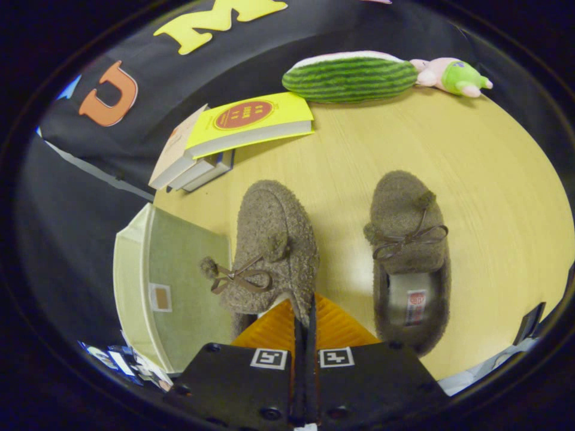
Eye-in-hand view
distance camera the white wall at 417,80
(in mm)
This photo doesn't show any white wall.

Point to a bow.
236,277

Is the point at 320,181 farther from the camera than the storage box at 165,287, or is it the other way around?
the point at 320,181

